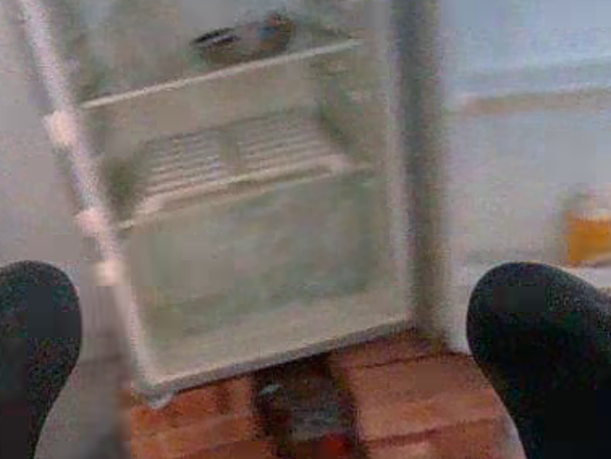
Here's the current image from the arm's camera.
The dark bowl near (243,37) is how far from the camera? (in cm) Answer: 87.8 centimeters
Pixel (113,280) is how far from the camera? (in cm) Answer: 84.2 centimeters
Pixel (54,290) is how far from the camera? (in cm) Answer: 9.3 centimeters
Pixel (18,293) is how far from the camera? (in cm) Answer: 8.2 centimeters
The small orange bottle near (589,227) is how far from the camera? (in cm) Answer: 78.6 centimeters
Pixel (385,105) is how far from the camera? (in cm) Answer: 84.8 centimeters
